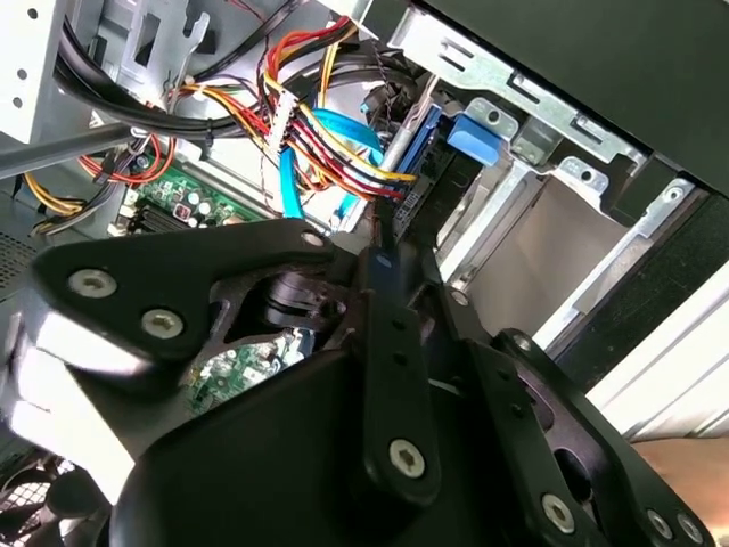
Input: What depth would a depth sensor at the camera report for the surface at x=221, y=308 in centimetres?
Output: 9.3
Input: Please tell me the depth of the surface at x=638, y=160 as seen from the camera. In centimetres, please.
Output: 13.5
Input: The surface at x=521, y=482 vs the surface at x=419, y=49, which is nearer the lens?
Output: surface at x=521, y=482
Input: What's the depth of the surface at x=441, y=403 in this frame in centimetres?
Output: 9.0
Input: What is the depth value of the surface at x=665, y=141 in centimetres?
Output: 12.6
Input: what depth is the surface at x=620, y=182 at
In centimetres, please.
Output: 14.0
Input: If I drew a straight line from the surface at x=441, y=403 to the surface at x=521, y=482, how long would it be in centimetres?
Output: 2.4
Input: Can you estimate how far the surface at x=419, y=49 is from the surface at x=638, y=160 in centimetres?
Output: 7.4
